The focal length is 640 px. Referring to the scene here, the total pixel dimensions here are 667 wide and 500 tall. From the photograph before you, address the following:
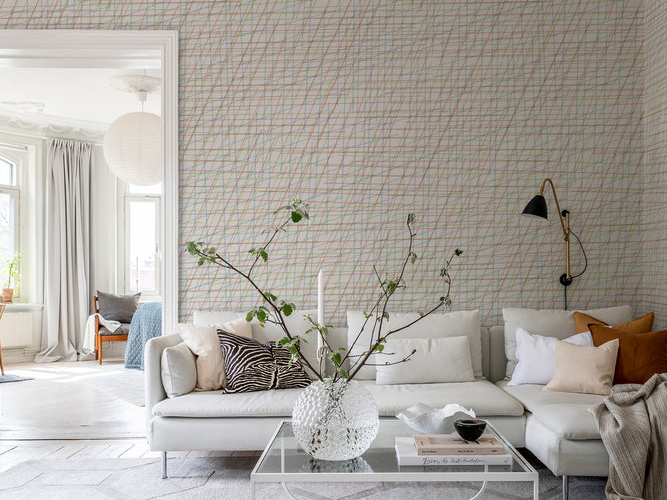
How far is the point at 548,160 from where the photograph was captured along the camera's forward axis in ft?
13.0

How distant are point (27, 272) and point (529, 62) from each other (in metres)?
6.10

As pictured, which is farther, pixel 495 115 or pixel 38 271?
pixel 38 271

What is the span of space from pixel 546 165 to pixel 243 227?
6.35 ft

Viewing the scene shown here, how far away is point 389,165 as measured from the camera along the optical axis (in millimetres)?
3987

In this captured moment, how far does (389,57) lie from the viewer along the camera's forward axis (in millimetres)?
4022

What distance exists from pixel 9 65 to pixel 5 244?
356cm

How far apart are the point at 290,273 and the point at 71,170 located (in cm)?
482

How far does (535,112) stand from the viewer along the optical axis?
3968mm

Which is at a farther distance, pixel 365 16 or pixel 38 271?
pixel 38 271

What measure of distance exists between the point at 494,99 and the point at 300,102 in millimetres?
1214

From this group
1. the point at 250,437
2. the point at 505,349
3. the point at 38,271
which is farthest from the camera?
the point at 38,271

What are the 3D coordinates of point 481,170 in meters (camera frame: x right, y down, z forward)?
(0.93, -0.50, 3.96)

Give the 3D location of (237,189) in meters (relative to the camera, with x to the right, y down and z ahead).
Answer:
(-0.59, -0.37, 4.02)

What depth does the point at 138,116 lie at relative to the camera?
5.59 meters

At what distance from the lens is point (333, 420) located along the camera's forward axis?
2.06 metres

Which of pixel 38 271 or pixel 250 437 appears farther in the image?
pixel 38 271

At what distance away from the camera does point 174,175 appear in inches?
158

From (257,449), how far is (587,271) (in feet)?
7.56

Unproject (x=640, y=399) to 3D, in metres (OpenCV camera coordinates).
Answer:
(1.34, 0.65, 2.67)

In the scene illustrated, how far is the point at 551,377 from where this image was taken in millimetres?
3278

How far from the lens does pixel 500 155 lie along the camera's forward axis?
13.0ft

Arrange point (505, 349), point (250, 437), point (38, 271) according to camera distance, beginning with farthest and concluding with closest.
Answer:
point (38, 271)
point (505, 349)
point (250, 437)
